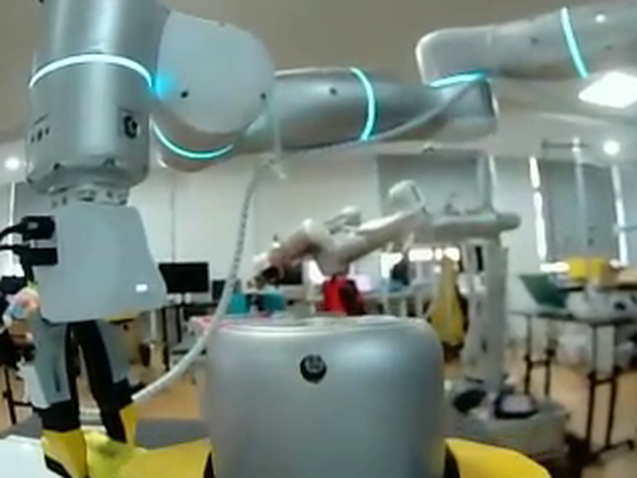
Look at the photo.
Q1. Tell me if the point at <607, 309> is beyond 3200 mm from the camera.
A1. Nope.

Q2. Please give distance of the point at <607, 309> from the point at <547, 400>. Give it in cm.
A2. About 54.8 cm.

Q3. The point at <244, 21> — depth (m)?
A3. About 2.560 m.

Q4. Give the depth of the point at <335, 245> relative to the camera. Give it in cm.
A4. About 153.5 cm.

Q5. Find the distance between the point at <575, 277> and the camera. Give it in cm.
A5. About 418.1 cm.

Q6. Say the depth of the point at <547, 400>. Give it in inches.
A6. About 69.4 in.

